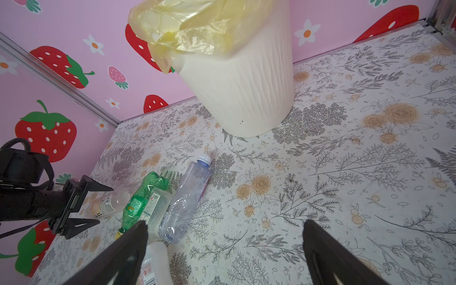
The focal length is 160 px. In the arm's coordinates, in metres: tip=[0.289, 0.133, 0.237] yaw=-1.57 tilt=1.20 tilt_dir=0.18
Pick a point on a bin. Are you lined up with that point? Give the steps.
Bin: pixel (241, 93)
Where the gripper would land, going straight down: (284, 261)
Offset right in the image ≈ 0.001 m
Offset up in the image ≈ 0.224 m
Image right, in the arm's axes = (cos(yaw), sin(yaw)) = (cos(-1.57), sin(-1.57)) = (0.001, -1.000)
Image up, in the arm's axes = (-sin(yaw), cos(yaw)) = (1.000, 0.001)
Move = offset right · image right + offset up · image up = 0.001 · (0.001, -1.000) + 0.224 · (1.000, 0.001) = (0.224, -0.001) m
New position = tip + move = (0.289, 0.133) + (0.224, -0.001) = (0.513, 0.132) m
Length of the move = √(0.224² + (-0.001)²) = 0.224 m
Lined up (within 0.02 m)? 0.224 ≥ 0.02, so no
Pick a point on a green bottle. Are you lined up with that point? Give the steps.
Green bottle: pixel (140, 200)
Where the gripper would land, going straight down: (284, 261)
Offset right in the image ≈ -0.300 m
Offset up in the image ≈ 0.122 m
Image right, in the arm's axes = (cos(yaw), sin(yaw)) = (cos(-1.57), sin(-1.57)) = (0.001, -1.000)
Image up, in the arm's axes = (-sin(yaw), cos(yaw)) = (1.000, 0.001)
Move = offset right · image right + offset up · image up = -0.300 · (0.001, -1.000) + 0.122 · (1.000, 0.001) = (0.122, 0.300) m
New position = tip + move = (0.289, 0.133) + (0.122, 0.300) = (0.411, 0.433) m
Length of the move = √(0.122² + 0.300²) = 0.324 m
Lined up (within 0.02 m)? 0.324 ≥ 0.02, so no
